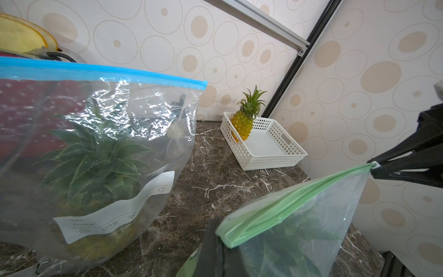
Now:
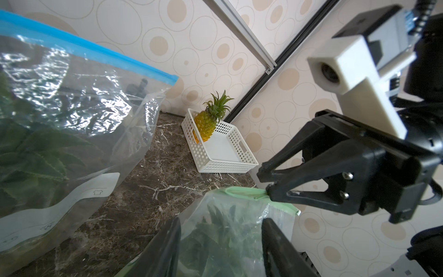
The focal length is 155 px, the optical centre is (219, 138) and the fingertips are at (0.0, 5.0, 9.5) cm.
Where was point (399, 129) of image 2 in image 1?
out of view
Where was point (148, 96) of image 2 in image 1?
[185, 104]
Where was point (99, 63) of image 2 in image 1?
[148, 85]
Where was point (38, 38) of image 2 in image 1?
[111, 76]
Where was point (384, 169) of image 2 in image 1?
out of view
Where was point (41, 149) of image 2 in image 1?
[121, 156]
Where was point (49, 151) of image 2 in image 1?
[126, 158]
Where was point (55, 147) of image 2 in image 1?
[129, 154]
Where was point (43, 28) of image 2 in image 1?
[113, 69]
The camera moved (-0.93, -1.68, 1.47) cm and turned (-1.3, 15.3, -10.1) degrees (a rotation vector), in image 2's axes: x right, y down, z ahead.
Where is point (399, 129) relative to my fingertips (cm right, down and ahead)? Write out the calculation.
In image 1: out of view, so can't triangulate
Estimated depth: about 11.7 cm
Right of the camera = (x - centre x) * depth / focal length = (399 - 219) * 11.7 / 155 = 13.6 cm
Down from the camera = (y - centre y) * depth / focal length = (129 - 138) * 11.7 / 155 = -0.7 cm
From the fingertips = (right, down, depth) - fingertips = (13.6, -0.7, 11.7) - (0.0, 5.0, 9.5) = (13.6, -5.7, 2.2) cm
Would the fingertips close on that exact spot? no
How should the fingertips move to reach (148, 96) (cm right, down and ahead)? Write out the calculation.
In image 1: (185, 104)
Lens distortion: small
Without the rotation = (185, 104) rotated by (1.3, -15.3, 10.1) degrees = (145, 87)
Disparity in y = 87 - 96 = -9 px, too small to triangulate
Estimated depth: about 17.8 cm
Right of the camera: about -8.2 cm
Down from the camera: about -4.5 cm
From the fingertips = (right, down, depth) - fingertips = (-8.2, -4.5, 17.8) - (0.0, 5.0, 9.5) = (-8.2, -9.5, 8.3) cm
Would the fingertips close on that exact spot? no
